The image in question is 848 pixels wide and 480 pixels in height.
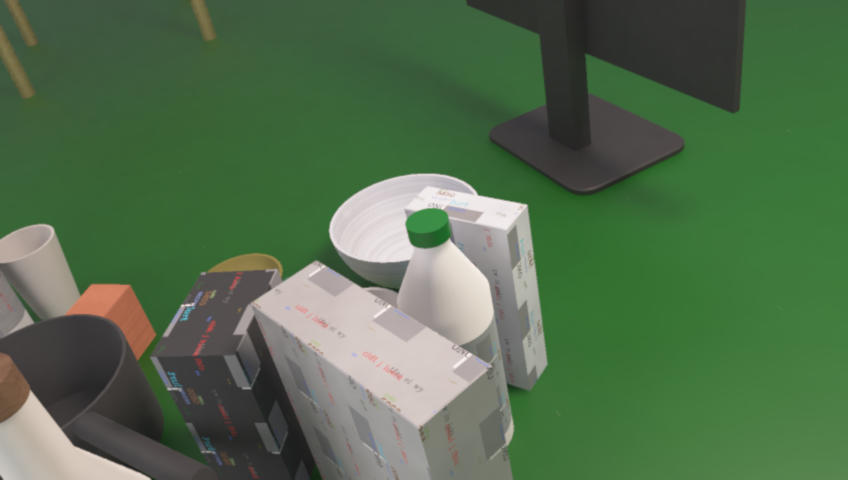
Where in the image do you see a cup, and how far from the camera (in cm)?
(38, 270), 84.6 cm

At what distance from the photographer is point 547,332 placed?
722 millimetres

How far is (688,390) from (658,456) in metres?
0.074

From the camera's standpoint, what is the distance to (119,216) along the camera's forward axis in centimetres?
106.2

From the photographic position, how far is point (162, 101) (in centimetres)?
138.5

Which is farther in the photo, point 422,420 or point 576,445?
point 576,445

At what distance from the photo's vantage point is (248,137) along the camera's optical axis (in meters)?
1.193

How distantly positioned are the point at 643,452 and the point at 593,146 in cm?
46.5

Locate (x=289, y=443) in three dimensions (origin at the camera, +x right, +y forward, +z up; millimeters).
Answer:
(-105, 596, -159)

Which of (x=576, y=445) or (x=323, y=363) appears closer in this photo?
(x=323, y=363)

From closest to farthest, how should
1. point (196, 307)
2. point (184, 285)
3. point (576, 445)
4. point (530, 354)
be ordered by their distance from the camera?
point (196, 307) → point (576, 445) → point (530, 354) → point (184, 285)

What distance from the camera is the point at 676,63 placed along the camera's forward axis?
2.518 feet

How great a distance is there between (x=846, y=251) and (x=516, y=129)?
1.445ft

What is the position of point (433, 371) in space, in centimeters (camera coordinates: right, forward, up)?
(0.5, 42.0, -7.2)

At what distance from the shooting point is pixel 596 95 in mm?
1093

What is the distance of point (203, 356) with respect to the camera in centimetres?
52.5

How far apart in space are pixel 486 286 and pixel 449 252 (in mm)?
44

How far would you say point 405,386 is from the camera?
0.415 meters

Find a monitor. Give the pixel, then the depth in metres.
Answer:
(632,42), 0.815 metres
